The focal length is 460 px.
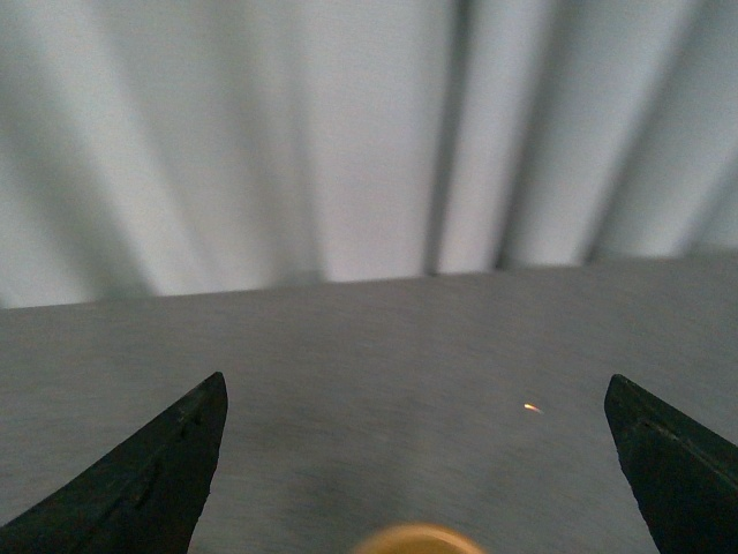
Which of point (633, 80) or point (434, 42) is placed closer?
point (434, 42)

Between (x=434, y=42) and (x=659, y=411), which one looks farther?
(x=434, y=42)

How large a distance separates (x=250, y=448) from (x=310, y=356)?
4.10 inches

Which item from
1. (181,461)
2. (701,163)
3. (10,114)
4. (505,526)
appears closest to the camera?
(181,461)

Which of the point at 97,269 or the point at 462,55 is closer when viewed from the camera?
the point at 462,55

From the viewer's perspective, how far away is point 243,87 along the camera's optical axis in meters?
0.383

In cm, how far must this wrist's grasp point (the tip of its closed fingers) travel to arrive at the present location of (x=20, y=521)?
6.8

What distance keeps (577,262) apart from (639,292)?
7.4 cm

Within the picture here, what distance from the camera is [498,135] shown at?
16.07 inches

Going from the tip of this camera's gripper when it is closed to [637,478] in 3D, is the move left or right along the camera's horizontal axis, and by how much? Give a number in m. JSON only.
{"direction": "right", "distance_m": 0.044}

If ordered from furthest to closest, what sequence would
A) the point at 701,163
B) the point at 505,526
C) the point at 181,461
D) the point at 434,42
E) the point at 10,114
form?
the point at 701,163, the point at 10,114, the point at 434,42, the point at 505,526, the point at 181,461

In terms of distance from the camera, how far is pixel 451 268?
0.528 m

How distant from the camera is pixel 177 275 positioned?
496mm

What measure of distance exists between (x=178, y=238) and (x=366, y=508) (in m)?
0.305

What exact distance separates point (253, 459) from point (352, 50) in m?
0.331

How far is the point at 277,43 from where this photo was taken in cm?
35.3

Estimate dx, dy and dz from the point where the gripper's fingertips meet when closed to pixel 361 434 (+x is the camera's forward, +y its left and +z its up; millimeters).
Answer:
(286, 15, -105)

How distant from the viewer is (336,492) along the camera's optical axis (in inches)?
13.84

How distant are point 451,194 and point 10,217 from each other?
41.9cm

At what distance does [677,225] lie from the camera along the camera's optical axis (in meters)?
0.532

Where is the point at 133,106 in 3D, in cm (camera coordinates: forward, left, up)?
(35.5, 18.4, 13.7)

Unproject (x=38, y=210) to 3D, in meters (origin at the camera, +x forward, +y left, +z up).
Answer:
(0.435, 0.317, 0.069)

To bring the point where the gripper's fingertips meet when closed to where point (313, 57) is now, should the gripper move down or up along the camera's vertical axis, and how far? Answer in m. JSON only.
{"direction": "up", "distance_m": 0.195}

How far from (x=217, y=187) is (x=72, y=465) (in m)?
0.266

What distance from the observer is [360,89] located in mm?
367

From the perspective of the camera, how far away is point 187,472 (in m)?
0.081

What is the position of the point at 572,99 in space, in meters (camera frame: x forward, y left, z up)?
(0.414, -0.184, 0.166)
